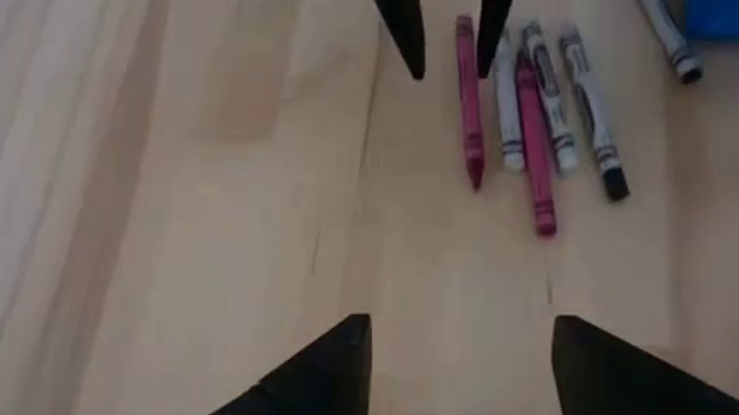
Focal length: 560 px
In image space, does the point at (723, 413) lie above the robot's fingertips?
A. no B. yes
A
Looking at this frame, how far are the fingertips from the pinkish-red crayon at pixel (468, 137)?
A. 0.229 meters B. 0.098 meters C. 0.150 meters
C
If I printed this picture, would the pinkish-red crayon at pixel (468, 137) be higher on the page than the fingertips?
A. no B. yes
B
